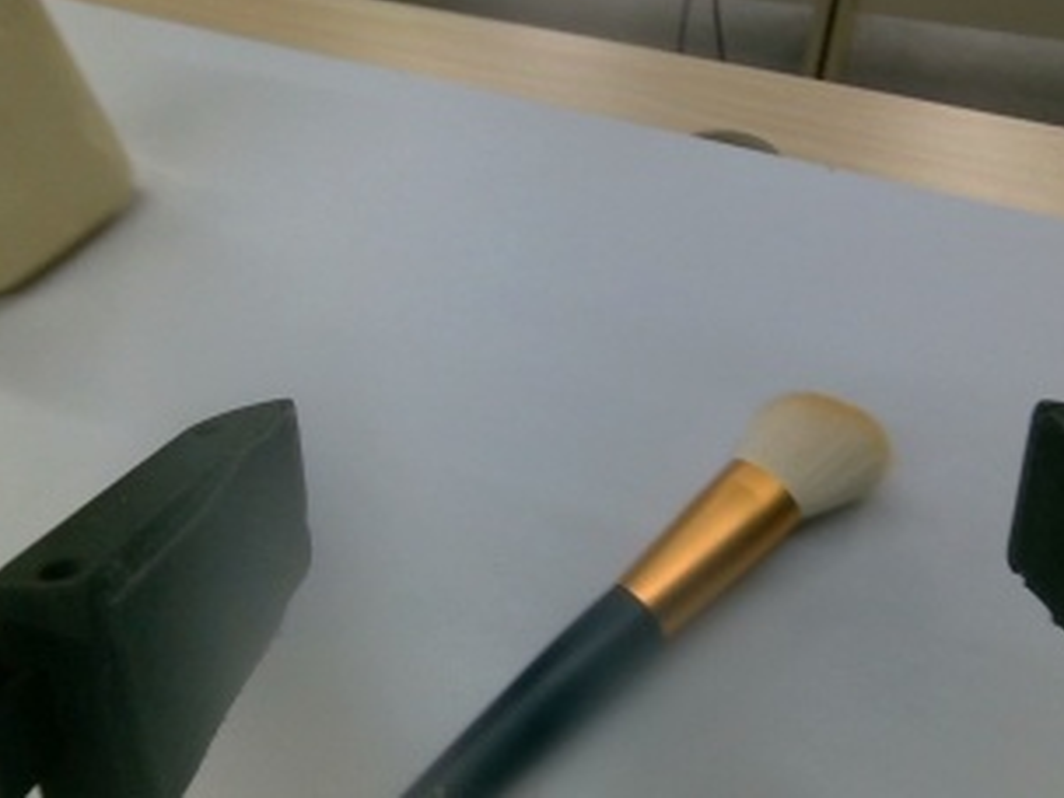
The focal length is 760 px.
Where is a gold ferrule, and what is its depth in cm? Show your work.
Position in the image: (743, 512)
Edges: (680, 516), (740, 575)
Span in pixels = √((740 - 680)² + (575 - 516)²) = 84 px
Real span ≈ 1.9 cm
Distance = focal length × real span / span in pixels = 760 × 1.9 / 84 = 17.2 cm
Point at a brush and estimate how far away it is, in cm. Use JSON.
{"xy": [810, 460], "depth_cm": 18.8}
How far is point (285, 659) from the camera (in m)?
0.178
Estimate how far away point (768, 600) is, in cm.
18.4
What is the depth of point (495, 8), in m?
1.478
